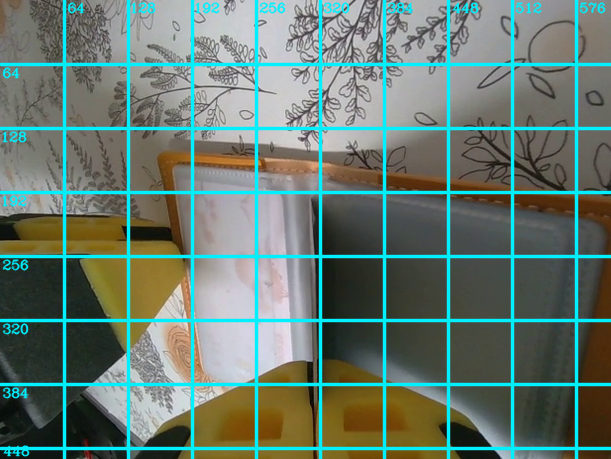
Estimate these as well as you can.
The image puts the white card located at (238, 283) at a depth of 138 millimeters.
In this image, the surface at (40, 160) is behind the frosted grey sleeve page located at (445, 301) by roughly 182 millimeters.
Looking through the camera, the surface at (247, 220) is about 126 millimeters away.
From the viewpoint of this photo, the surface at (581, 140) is 72 millimeters away.
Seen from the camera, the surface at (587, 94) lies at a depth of 70 millimeters.
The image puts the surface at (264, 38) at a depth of 114 millimeters.
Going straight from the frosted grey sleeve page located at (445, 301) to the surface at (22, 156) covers 329 millimeters.
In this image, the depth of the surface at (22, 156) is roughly 293 millimeters.
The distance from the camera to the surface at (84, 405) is 372 millimeters.
